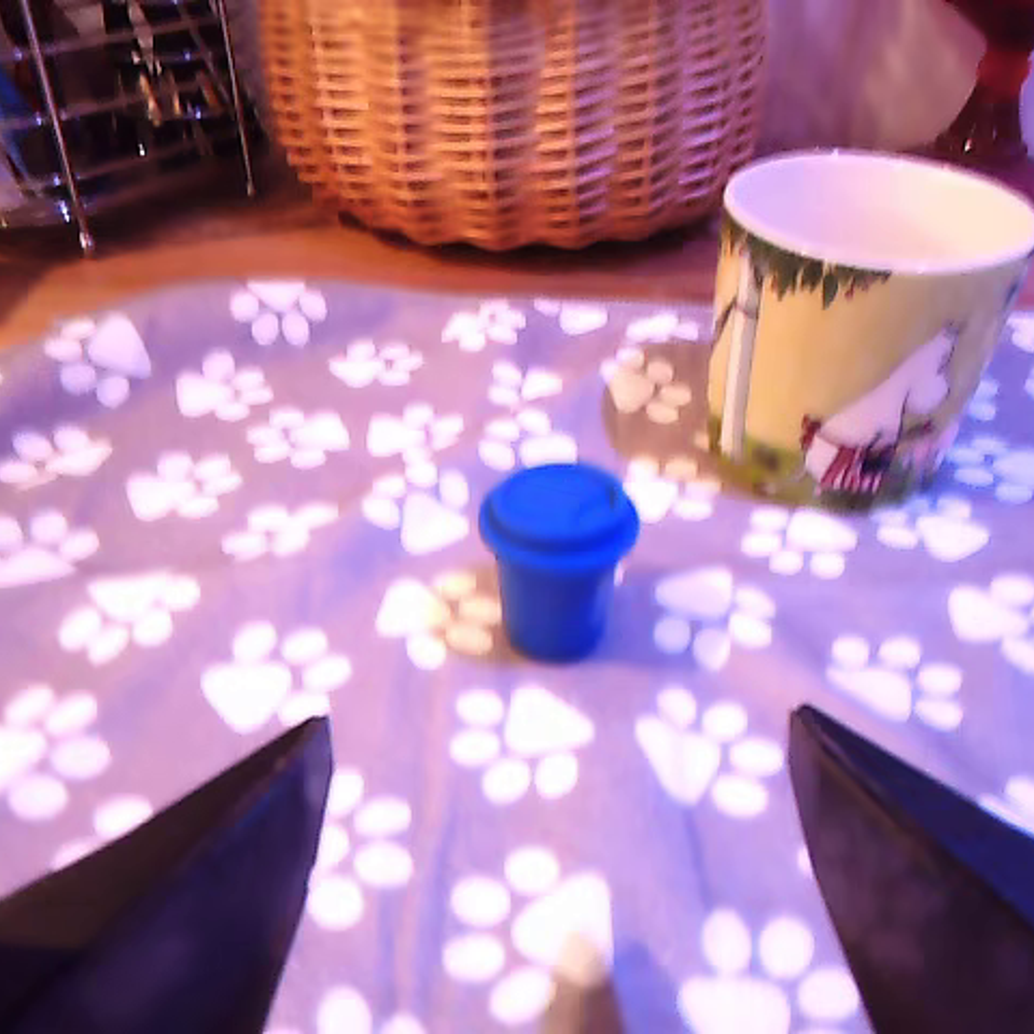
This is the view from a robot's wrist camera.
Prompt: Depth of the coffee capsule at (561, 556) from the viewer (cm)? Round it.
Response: 21 cm

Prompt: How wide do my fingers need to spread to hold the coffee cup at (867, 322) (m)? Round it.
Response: 0.07 m

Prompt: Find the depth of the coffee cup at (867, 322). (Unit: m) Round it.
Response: 0.24 m

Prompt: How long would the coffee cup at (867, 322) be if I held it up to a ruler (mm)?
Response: 107 mm

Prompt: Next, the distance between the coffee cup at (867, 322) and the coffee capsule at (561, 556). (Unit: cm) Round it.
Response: 10 cm

